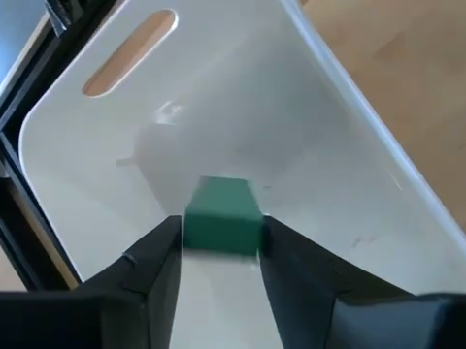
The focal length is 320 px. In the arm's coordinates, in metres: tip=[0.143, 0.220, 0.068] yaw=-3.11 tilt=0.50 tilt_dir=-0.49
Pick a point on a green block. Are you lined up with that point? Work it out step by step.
Green block: pixel (222, 229)
Where the gripper would land: (224, 231)
Gap right in the image ~ 0.003 m
Gap up in the image ~ 0.004 m
Image right, in the arm's axes = (cos(yaw), sin(yaw)) = (cos(-3.11), sin(-3.11)) = (-1.000, -0.032)
Image up, in the arm's axes = (-sin(yaw), cos(yaw)) = (0.032, -1.000)
Move = gap right * image right + gap up * image up = 0.003 * (-1.000, -0.032) + 0.004 * (0.032, -1.000) = (-0.003, -0.004) m
Goal = tip + move = (0.143, 0.220) + (-0.003, -0.004) = (0.140, 0.216) m
Length of the move = sqrt((-0.003)**2 + (-0.004)**2) = 0.005 m
Lined up (within 0.02 m)? 0.005 < 0.02, so yes
